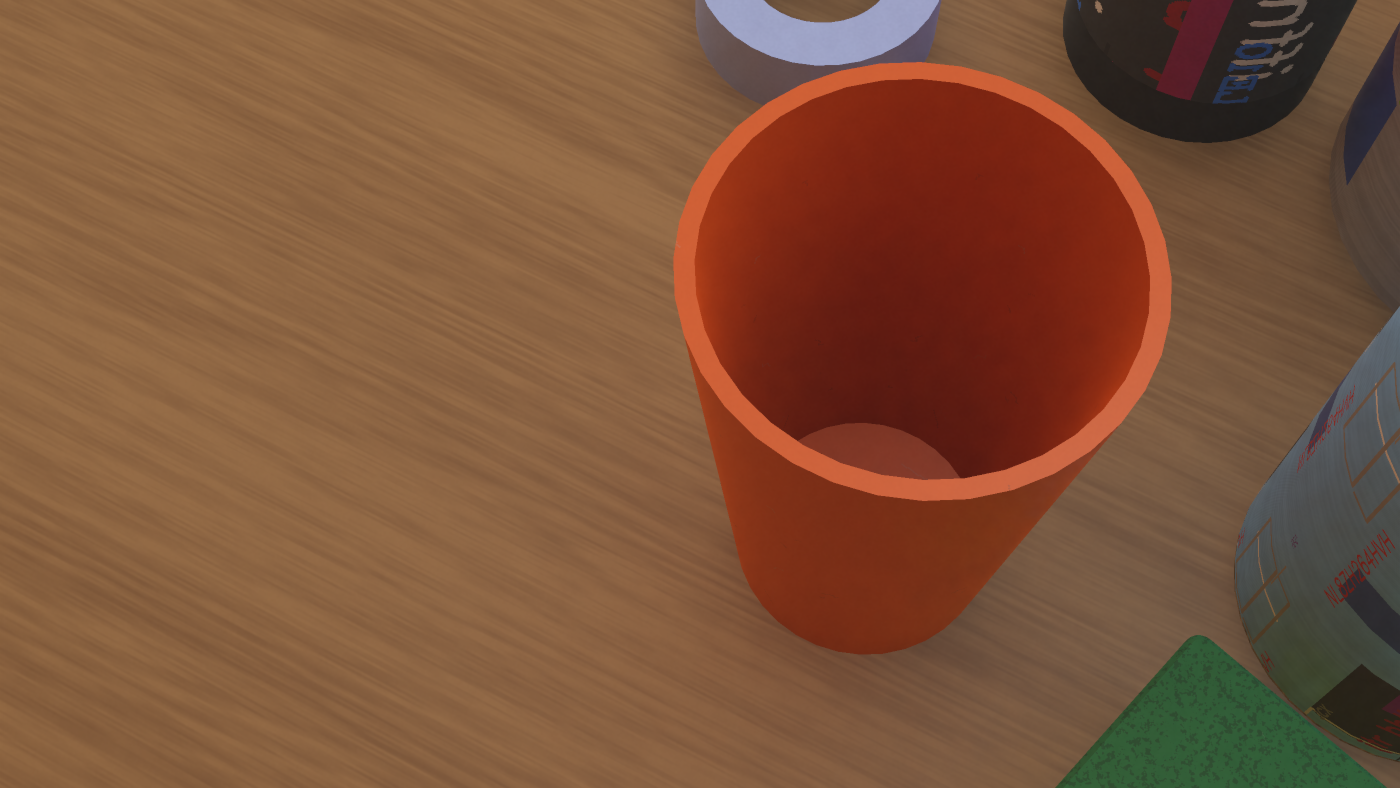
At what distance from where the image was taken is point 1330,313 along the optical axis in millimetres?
371

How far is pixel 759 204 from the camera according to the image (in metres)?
0.279

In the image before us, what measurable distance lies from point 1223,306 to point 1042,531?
0.064 metres

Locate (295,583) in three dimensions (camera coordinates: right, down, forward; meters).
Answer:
(-0.078, 0.036, 0.347)

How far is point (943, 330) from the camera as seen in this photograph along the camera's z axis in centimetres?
32.2

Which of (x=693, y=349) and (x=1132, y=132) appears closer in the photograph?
(x=693, y=349)

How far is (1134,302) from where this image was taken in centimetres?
26.0

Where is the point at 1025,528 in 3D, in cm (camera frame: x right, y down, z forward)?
(5.0, 2.1, 27.7)

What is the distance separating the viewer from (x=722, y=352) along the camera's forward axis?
0.291 meters

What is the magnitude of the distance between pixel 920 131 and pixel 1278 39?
0.375 feet

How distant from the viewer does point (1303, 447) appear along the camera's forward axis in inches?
12.21

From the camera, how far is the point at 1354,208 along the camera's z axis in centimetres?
36.4

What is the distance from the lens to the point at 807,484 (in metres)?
0.248

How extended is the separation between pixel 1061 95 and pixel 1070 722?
0.139 meters

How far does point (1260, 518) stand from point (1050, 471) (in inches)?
4.12

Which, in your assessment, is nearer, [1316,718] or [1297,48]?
[1316,718]

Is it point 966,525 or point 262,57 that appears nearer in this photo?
point 966,525
